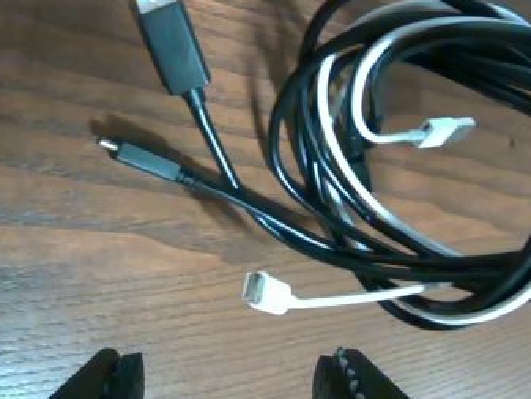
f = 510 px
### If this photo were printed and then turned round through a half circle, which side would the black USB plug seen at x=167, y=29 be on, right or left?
right

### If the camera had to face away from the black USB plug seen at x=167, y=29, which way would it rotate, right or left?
right

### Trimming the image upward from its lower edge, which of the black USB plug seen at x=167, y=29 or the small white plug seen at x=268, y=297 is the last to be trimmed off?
the black USB plug

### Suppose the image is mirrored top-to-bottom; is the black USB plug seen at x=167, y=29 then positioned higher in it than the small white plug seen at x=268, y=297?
no

